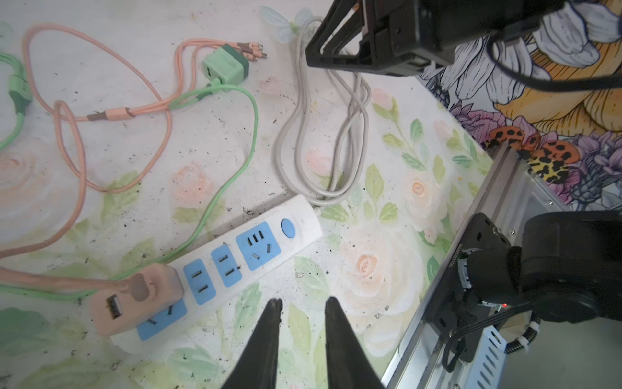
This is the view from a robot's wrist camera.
Prompt: If this image were projected onto a thin translucent screen, which side of the white power strip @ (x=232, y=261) would the plug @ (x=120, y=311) seem to be on, right or left, to someone standing beside the projector?
Response: Left

Prompt: Which of the white power strip or the plug could the wrist camera touch with a shorter straight move?
Response: The plug

Prompt: To narrow the gap between the plug and the white power strip by nudging only the white power strip, which side of the white power strip do you touch, left or right, in the camera's view?
Response: Right

Prompt: With depth measured from the camera, does `depth(the white power strip) < depth(the plug)` hold?
Response: No

